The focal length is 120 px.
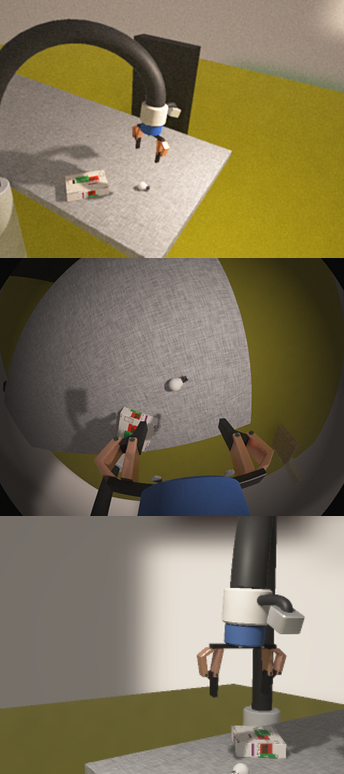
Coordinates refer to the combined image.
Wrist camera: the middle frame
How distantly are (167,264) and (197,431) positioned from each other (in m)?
0.372

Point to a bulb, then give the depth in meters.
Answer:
[177,383], 0.216 meters

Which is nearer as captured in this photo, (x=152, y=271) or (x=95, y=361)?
(x=152, y=271)

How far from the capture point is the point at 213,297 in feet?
0.555

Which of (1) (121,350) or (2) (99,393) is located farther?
(2) (99,393)

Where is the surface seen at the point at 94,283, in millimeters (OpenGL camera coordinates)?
(-158, 210, -149)

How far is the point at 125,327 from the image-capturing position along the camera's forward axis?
194mm

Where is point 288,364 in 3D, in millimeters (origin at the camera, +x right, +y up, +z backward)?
(1398, 276, -991)

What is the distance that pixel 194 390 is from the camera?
245mm

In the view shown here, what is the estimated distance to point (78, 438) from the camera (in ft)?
1.091

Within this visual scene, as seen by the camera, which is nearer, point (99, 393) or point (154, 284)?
point (154, 284)

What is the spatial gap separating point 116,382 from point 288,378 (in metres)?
1.802

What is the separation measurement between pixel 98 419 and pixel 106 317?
254 millimetres

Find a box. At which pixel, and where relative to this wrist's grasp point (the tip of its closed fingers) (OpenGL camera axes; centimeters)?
[131, 423], offset (-10.0, -4.0, -13.1)

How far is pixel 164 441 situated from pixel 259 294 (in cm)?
140.8

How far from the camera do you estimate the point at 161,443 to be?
1.030 ft

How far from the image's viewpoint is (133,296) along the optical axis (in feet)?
0.557

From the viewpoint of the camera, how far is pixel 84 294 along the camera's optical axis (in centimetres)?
15.7

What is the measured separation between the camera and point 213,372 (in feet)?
0.749
